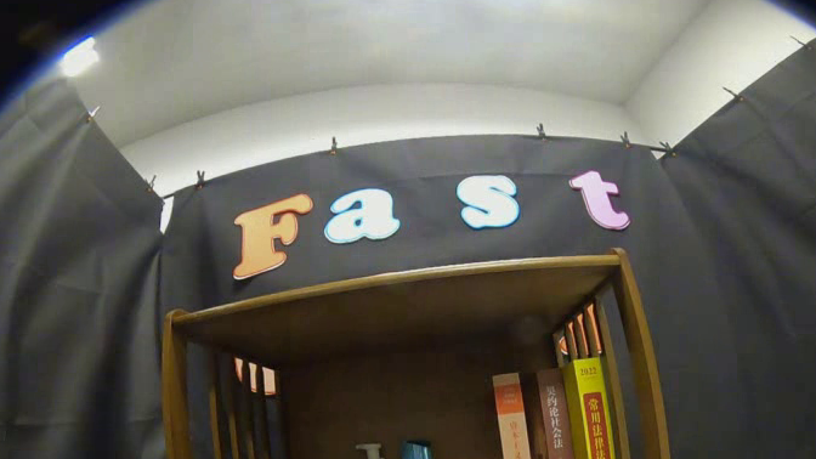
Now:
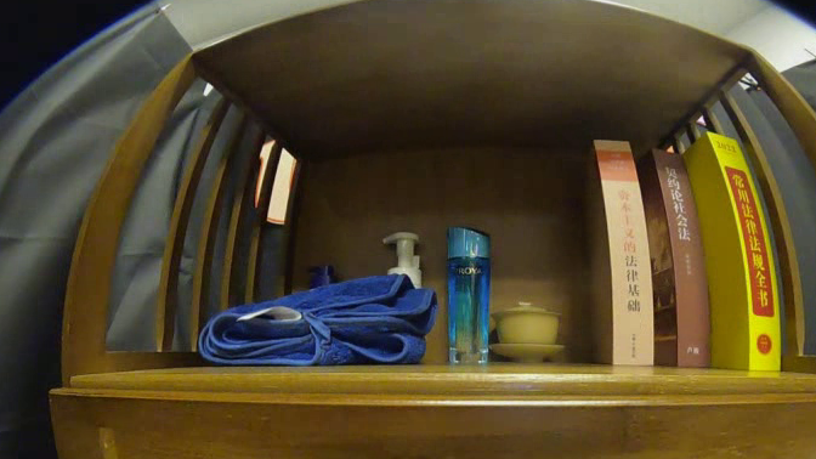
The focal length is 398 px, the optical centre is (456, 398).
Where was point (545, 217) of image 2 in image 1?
[471, 410]
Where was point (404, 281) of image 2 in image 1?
out of view
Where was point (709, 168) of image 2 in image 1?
[574, 393]
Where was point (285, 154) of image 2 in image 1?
[266, 371]
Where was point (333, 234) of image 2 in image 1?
[316, 436]
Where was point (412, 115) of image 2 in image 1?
[359, 344]
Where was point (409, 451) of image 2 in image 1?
out of view
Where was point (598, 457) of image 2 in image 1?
out of view
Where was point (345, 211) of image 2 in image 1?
[322, 418]
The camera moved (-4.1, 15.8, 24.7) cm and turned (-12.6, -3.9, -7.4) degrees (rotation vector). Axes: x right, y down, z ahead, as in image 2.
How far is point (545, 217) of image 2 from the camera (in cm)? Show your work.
Same point in image 1: (471, 410)
Lens distortion: too large to triangulate
Depth by eye ≈ 49.2 cm
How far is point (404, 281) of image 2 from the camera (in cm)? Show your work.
Same point in image 1: out of view, so can't triangulate
Depth by eye ≈ 35.3 cm
